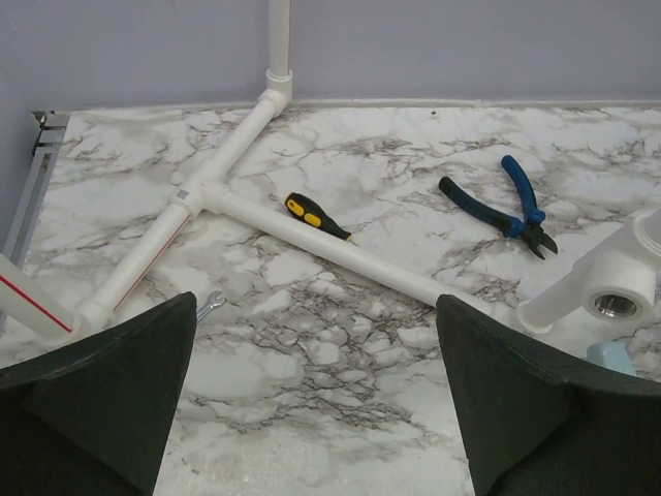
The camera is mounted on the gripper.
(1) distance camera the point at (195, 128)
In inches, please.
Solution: 20 in
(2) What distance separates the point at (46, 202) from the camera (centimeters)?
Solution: 44 cm
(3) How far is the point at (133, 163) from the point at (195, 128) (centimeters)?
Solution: 9 cm
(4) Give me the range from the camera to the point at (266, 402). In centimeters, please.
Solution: 35 cm
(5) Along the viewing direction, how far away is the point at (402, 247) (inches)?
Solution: 18 in
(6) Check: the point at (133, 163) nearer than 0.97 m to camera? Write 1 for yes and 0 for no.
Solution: 1
